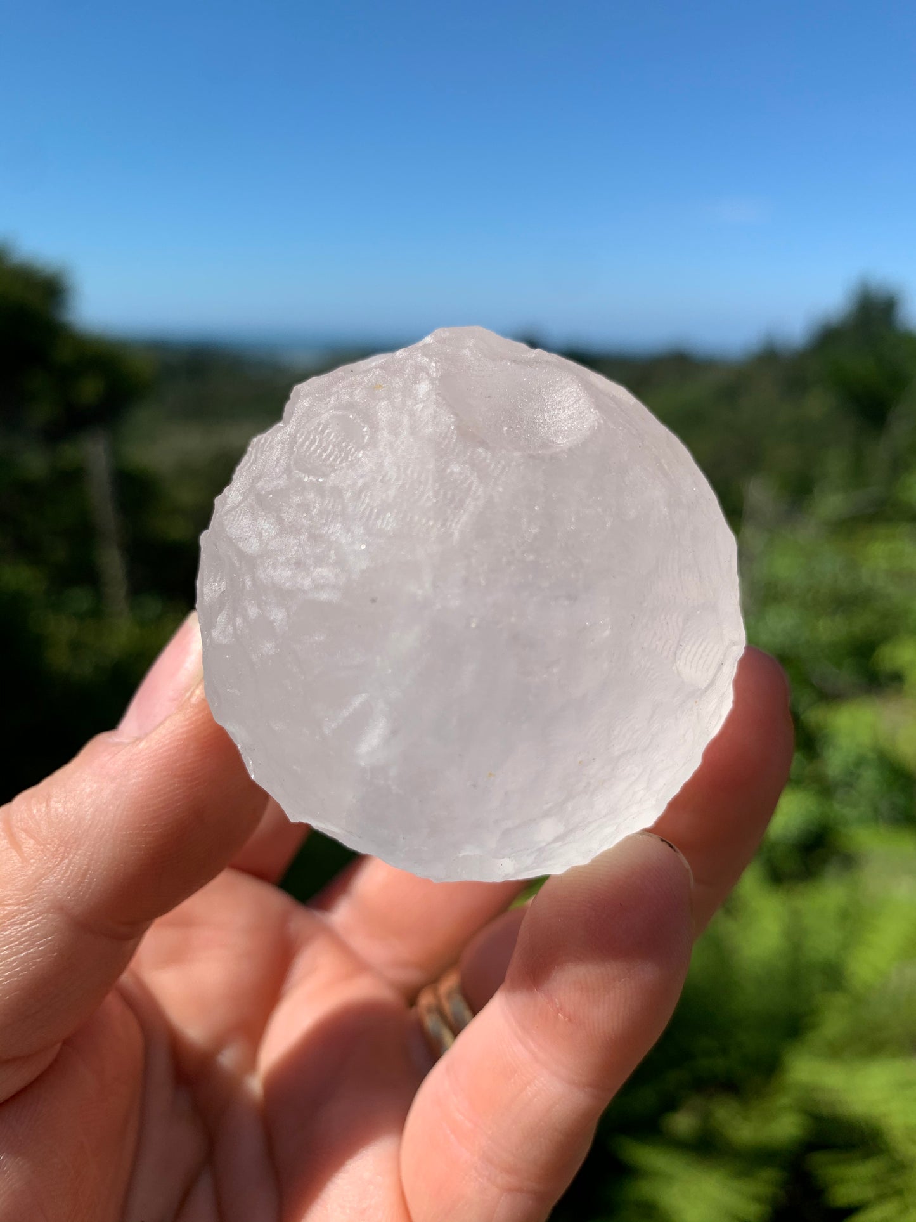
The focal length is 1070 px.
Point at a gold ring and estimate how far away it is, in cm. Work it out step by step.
Location: (444, 1012)
Edge pixels: (436, 1058), (449, 968)
Apparent size = √((449 − 436)² + (1058 − 968)²) = 91 px
True size ≈ 1.2 cm
Distance from the camera = focal length × true size / apparent size = 1070 × 1.2 / 91 = 14.1 cm
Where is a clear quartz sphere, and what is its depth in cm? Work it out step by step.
Location: (471, 610)
Edge pixels: (266, 434), (677, 786)
Apparent size = √((677 − 266)² + (786 − 434)²) = 541 px
True size ≈ 5.1 cm
Distance from the camera = focal length × true size / apparent size = 1070 × 5.1 / 541 = 10.1 cm
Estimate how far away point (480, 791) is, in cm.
10.1
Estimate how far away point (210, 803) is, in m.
0.110
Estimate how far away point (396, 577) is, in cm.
9.7
